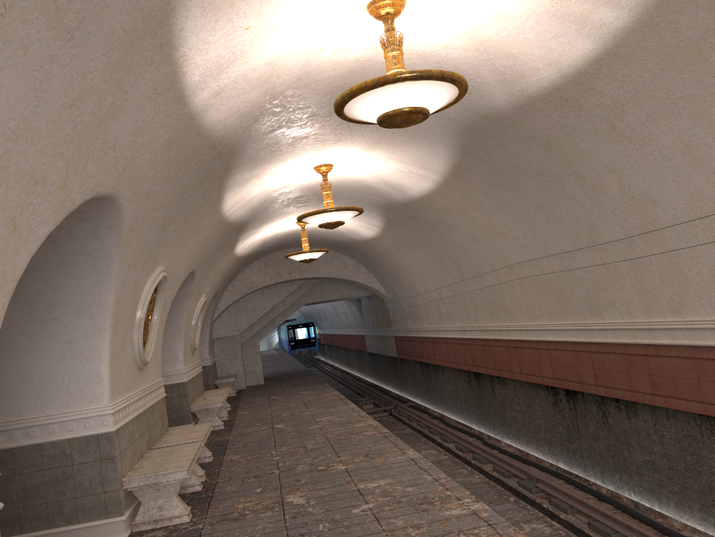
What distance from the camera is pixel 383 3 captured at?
4.72 metres

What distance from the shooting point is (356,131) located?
803 centimetres

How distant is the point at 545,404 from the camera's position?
10.0 meters

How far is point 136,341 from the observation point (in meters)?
7.16

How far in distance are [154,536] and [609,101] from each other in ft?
18.4

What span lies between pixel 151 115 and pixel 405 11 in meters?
2.12

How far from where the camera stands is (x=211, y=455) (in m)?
9.09

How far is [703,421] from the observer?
641 centimetres

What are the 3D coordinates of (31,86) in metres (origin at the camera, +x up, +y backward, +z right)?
(0.82, -2.89, -1.48)

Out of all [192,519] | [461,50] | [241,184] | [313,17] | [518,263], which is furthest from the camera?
[518,263]

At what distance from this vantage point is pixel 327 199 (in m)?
9.49

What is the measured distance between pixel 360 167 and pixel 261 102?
3.90 m

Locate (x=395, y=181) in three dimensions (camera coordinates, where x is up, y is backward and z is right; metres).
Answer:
(1.40, -10.29, 0.61)

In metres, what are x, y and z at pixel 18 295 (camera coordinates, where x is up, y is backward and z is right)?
(-0.24, -5.69, -3.02)

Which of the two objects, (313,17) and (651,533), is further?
(651,533)

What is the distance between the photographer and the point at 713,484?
638cm

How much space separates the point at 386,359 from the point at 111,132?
1898 cm

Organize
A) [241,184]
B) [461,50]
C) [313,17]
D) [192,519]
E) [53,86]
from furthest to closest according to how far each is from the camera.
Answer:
[241,184], [192,519], [461,50], [313,17], [53,86]

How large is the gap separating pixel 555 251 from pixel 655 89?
11.5ft

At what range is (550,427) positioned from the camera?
994cm

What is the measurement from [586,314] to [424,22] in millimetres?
4571

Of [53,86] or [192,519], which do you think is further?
[192,519]
